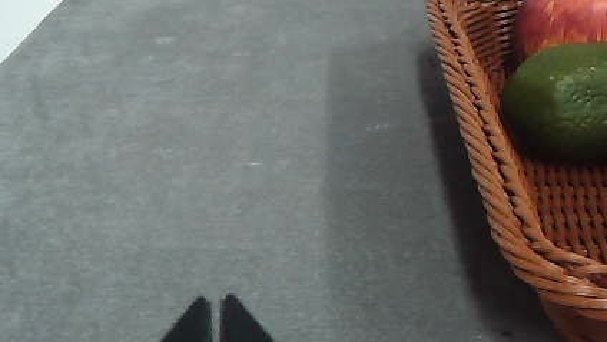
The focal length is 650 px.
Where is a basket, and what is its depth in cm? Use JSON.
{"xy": [567, 229], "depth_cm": 28.4}
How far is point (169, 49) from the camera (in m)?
0.533
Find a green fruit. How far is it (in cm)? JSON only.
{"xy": [583, 100], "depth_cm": 29.5}
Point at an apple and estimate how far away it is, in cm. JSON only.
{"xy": [586, 2], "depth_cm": 33.6}
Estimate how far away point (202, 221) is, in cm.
33.6
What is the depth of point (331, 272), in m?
0.294
